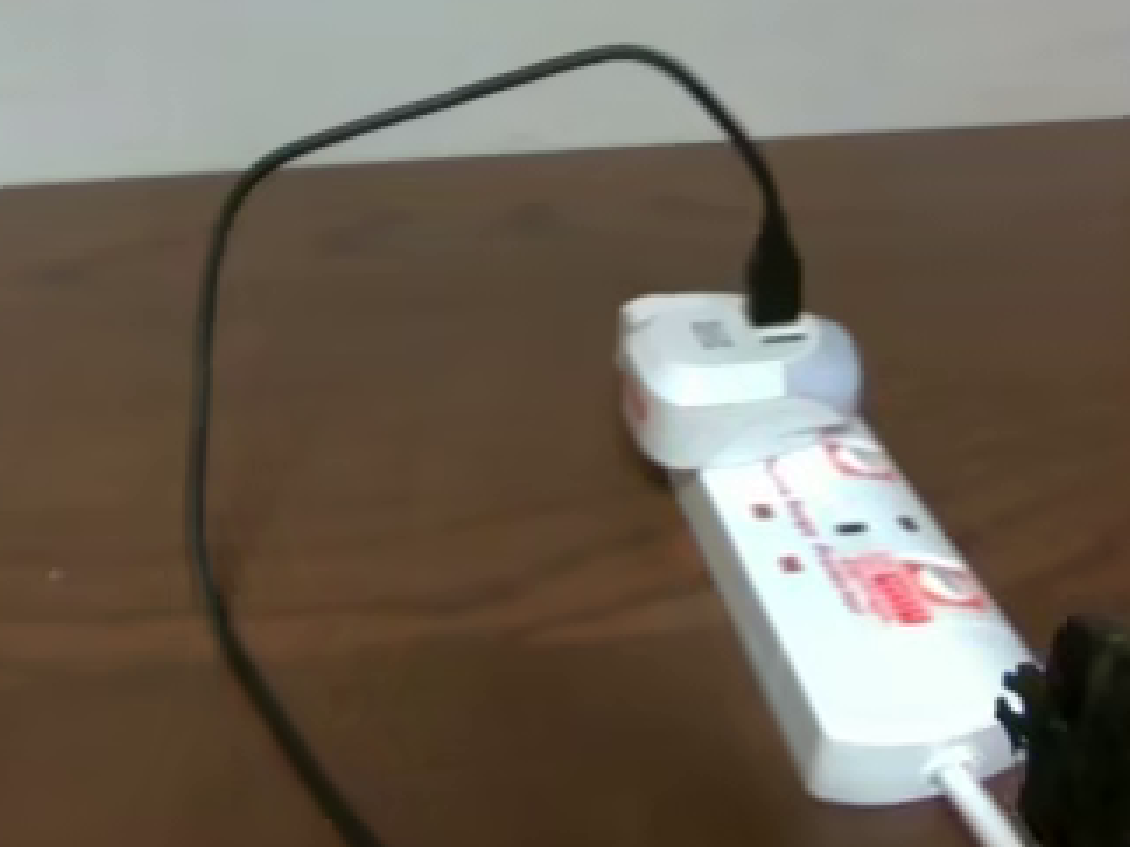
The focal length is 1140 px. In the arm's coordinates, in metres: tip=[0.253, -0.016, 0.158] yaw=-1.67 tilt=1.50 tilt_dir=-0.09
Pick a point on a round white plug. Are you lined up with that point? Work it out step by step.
Round white plug: pixel (722, 362)
Where the gripper would land if lowered vertically: below the image
Gap right in the image: about 0.075 m
Gap up in the image: about 0.223 m
Image right, in the arm's axes = (cos(yaw), sin(yaw)) = (cos(-1.67), sin(-1.67)) = (-0.099, -0.995)
Image up, in the arm's axes = (-sin(yaw), cos(yaw)) = (0.995, -0.099)
Move = gap right * image right + gap up * image up = 0.075 * (-0.099, -0.995) + 0.223 * (0.995, -0.099) = (0.214, -0.097) m
Goal = tip + move = (0.253, -0.016) + (0.214, -0.097) = (0.467, -0.113) m
Distance to move = sqrt(0.214^2 + (-0.097)^2) = 0.235 m
Lined up (within 0.02 m)? 0.235 >= 0.02, so no
